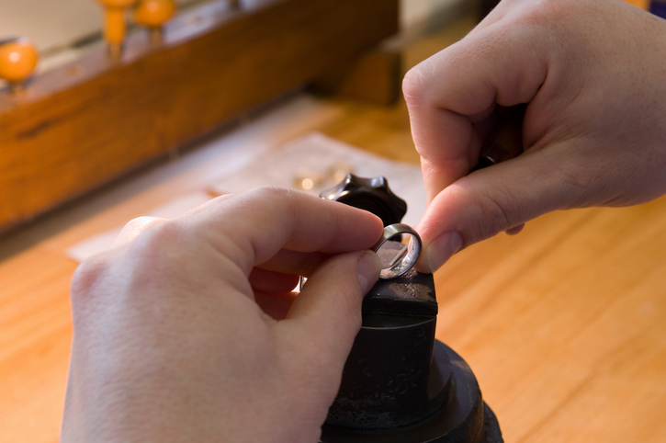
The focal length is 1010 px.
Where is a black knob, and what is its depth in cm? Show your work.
Position in the image: (368, 198)
Endpoints: (327, 189), (406, 210)
Apparent span = √((406 − 327)² + (210 − 189)²) = 82 px
Real span ≈ 3.4 cm
Distance from the camera = focal length × real span ÷ apparent span = 1010 × 3.4 ÷ 82 = 41.9 cm
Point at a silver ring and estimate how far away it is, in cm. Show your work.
Position in the image: (399, 251)
Endpoints: (391, 278), (404, 224)
Apparent span = √((404 − 391)² + (278 − 224)²) = 56 px
Real span ≈ 2.2 cm
Distance from the camera = focal length × real span ÷ apparent span = 1010 × 2.2 ÷ 56 = 39.7 cm
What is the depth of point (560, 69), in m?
0.429
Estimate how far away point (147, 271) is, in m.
0.329
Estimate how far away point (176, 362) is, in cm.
31.9
